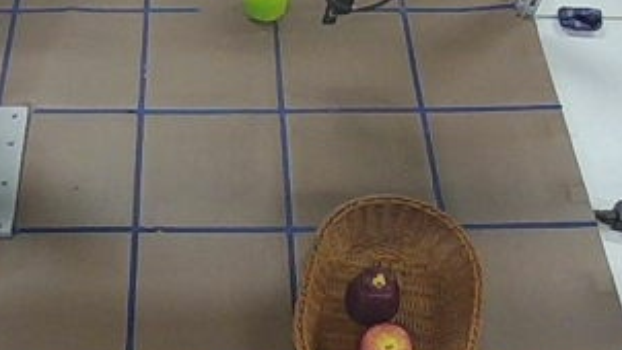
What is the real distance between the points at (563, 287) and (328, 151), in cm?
41.6
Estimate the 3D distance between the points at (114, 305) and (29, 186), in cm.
26.3
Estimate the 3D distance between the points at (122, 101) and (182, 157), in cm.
15.8
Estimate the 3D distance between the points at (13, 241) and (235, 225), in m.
0.346
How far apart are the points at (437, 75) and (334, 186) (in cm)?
31.2
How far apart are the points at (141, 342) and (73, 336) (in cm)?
9.8
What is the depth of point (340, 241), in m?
1.132
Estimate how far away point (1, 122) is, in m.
1.271
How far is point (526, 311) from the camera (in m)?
1.107
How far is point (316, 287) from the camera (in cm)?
107.5
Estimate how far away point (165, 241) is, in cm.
117.3
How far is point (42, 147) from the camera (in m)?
1.263
